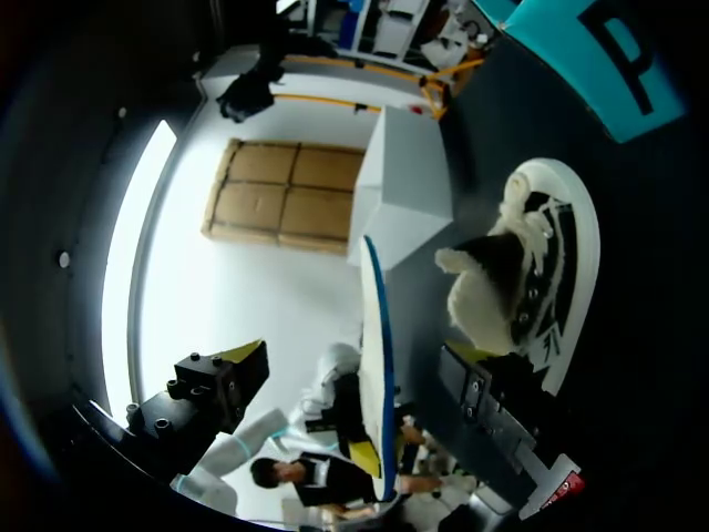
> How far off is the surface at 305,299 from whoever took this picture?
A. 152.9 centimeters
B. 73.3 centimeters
A.
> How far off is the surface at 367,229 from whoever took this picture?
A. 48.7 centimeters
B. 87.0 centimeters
A.
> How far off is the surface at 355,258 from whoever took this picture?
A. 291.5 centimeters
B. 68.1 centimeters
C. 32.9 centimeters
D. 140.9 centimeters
B.
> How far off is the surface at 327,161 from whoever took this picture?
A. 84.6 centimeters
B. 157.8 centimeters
B.
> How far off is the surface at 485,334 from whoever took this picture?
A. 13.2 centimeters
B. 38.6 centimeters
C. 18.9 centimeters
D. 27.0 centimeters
C.
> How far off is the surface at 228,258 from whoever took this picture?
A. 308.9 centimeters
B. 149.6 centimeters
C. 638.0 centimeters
B.
